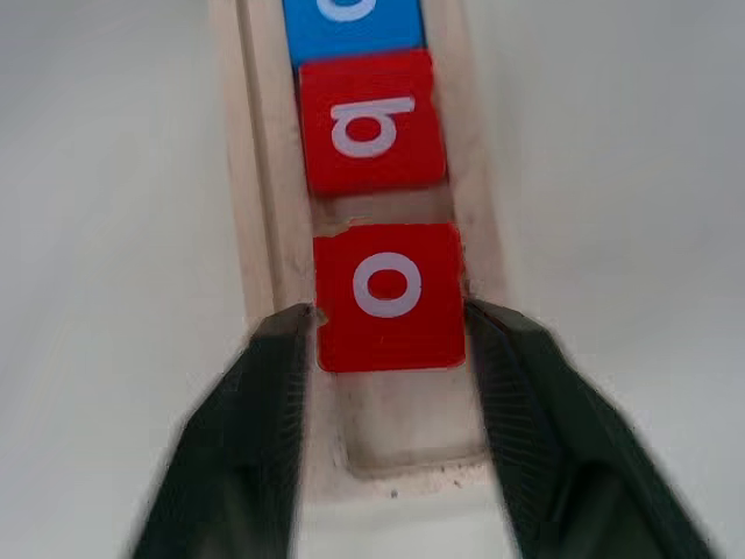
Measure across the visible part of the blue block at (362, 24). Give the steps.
Real span ≈ 3.2 cm
Edges: (288, 34), (421, 17)
Apparent span = √((421 - 288)² + (34 - 17)²) = 134 px
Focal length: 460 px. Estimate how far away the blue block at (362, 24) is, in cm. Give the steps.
Depth = focal length · real span / apparent span = 460 · 3.2 / 134 = 11.0 cm
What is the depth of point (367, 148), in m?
0.106
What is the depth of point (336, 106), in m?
0.107
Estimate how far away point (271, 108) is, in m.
0.112
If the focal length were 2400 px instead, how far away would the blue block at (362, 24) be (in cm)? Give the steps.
Depth = focal length · real span / apparent span = 2400 · 3.2 / 134 = 57.3 cm
